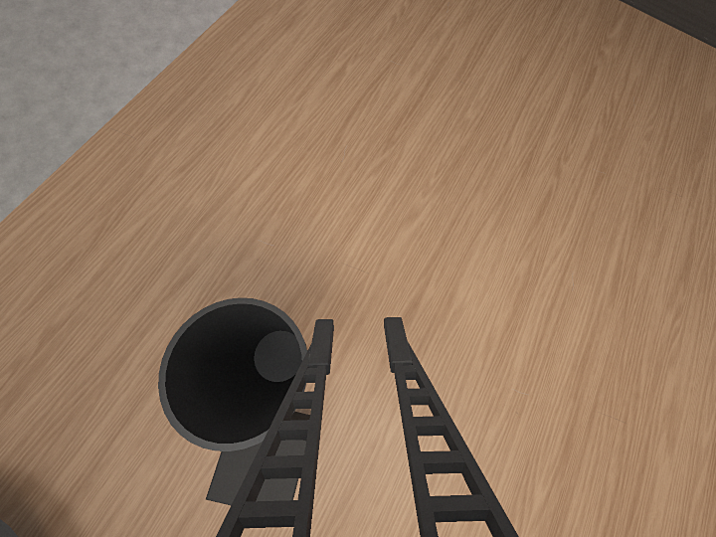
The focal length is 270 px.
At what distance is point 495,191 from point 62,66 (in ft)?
6.62

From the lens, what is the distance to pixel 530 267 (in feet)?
0.92

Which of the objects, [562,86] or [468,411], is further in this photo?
[562,86]

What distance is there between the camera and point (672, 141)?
341 millimetres

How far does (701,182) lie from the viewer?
32.9cm

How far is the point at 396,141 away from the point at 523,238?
6.80 inches

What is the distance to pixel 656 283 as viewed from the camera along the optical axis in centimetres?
28.8

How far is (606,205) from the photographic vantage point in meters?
0.31

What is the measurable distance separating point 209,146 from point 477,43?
35.9 cm

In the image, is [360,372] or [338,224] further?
[338,224]

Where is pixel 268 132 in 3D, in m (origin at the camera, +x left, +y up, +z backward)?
(0.097, 0.146, -0.292)

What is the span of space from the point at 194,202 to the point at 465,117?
0.31m

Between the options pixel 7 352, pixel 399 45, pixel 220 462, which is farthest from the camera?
pixel 399 45

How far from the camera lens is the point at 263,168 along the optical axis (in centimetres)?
28.1

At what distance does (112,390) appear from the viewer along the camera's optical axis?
219mm

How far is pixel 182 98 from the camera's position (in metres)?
0.29

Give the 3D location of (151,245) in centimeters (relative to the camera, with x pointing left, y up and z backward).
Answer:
(19.1, 2.2, -25.1)
